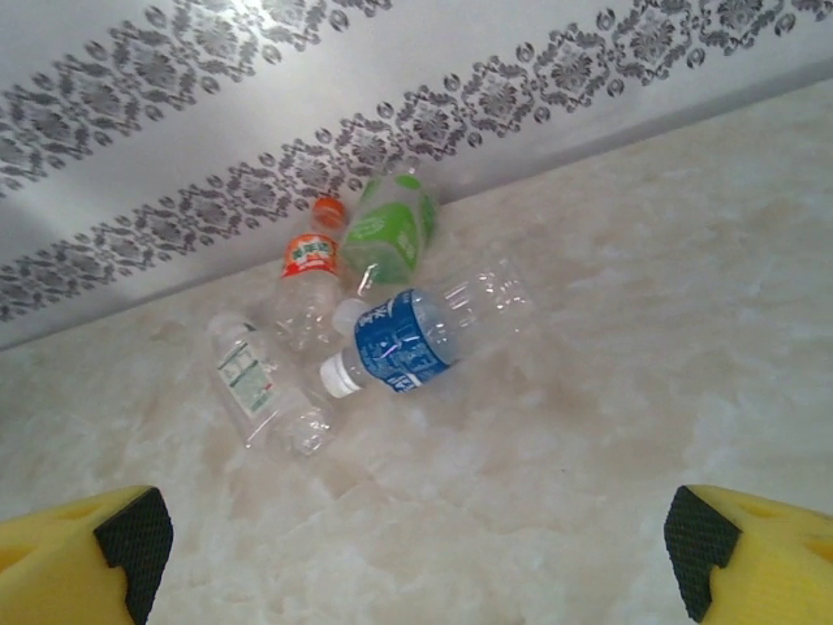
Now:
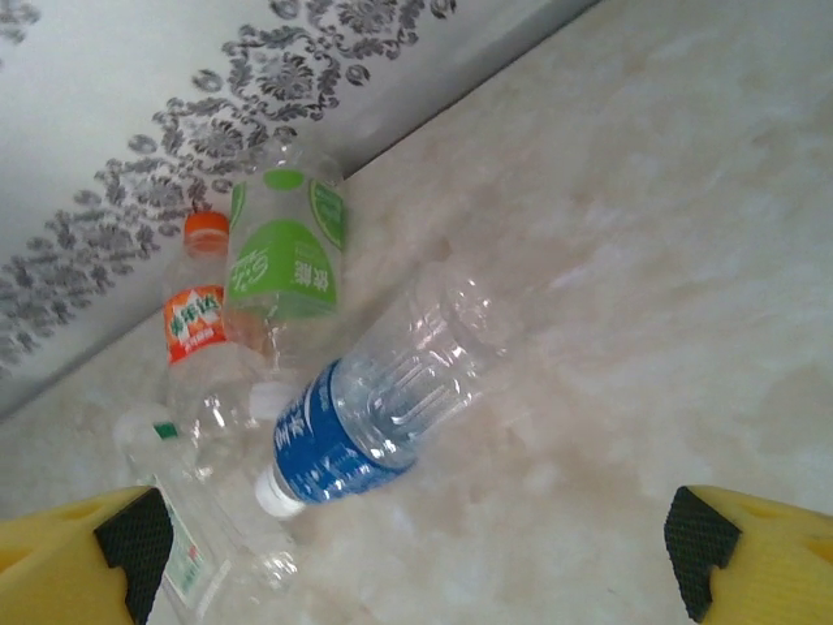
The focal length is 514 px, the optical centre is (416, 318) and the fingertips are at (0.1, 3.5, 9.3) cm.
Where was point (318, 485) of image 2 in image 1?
[383, 352]
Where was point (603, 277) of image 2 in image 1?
[602, 286]
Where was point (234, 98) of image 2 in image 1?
[395, 126]
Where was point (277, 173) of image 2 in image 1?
[405, 177]
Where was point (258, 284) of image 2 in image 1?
[372, 235]
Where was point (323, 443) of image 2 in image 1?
[398, 322]
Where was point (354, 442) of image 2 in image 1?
[421, 328]
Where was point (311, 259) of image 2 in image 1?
[409, 235]
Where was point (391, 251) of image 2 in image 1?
[461, 252]
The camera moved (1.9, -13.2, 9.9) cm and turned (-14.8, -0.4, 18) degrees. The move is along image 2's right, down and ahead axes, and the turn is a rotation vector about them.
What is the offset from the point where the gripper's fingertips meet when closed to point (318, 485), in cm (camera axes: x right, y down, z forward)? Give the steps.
Match in image 1: (383, 352)
Lens distortion: small
Without the rotation = (383, 352) rotated by (14.8, 0.4, -18) degrees = (377, 228)
Parallax in y = 228 - 485 = -257 px
Pixels from centre = 228 - 318 = -90 px
Depth = (focal length * move down - pixels from centre * move ahead) / parallax = (514 * (-13.2) - (-90) * 9.9) / (-257) = (-6784.8 - (-891)) / (-257) = -5893.8 / (-257) = 22.9 cm
Right of the camera = (x - centre x) * depth / focal length = (318 - 416) * 22.9 / 514 = -4.4 cm
Down from the camera = (y - centre y) * depth / focal length = (485 - 318) * 22.9 / 514 = 7.4 cm
From the fingertips = (right, down, depth) - fingertips = (-4.4, 7.4, 22.9) - (0.1, 3.5, 9.3) = (-4.5, 3.9, 13.6) cm
Between the fingers? no
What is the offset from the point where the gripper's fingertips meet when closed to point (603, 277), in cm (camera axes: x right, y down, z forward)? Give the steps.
Match in image 1: (602, 286)
Lens distortion: small
Without the rotation = (602, 286) rotated by (14.8, 0.4, -18) degrees = (577, 87)
Parallax in y = 87 - 277 = -190 px
Pixels from centre = 87 - 318 = -231 px
Depth = (focal length * move down - pixels from centre * move ahead) / parallax = (514 * (-13.2) - (-231) * 9.9) / (-190) = (-6784.8 - (-2286.9)) / (-190) = -4497.9 / (-190) = 23.7 cm
Right of the camera = (x - centre x) * depth / focal length = (603 - 416) * 23.7 / 514 = 8.6 cm
Down from the camera = (y - centre y) * depth / focal length = (277 - 318) * 23.7 / 514 = -1.9 cm
From the fingertips = (right, down, depth) - fingertips = (8.6, -1.9, 23.7) - (0.1, 3.5, 9.3) = (8.5, -5.4, 14.4) cm
Between the fingers? no
